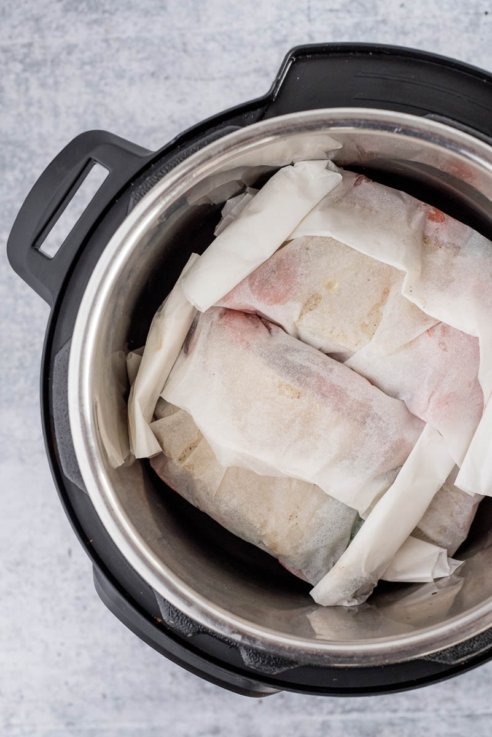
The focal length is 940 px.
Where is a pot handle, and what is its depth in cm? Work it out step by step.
Pixel: (59, 198)
Edges: (21, 277), (114, 136)
Size in the image = √((114 − 21)² + (277 − 136)²) = 169 px
Actual size ≈ 7.6 cm
Depth = focal length × actual size / size in the image = 940 × 7.6 / 169 = 42.3 cm
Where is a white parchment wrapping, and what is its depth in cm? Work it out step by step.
Pixel: (274, 508)
Edges: (152, 430), (446, 574)
Size in the image = √((446 − 152)² + (574 − 430)²) = 327 px
Actual size ≈ 16.1 cm
Depth = focal length × actual size / size in the image = 940 × 16.1 / 327 = 46.3 cm
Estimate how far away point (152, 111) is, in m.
0.54
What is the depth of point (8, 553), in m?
0.56
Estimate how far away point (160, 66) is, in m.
0.54
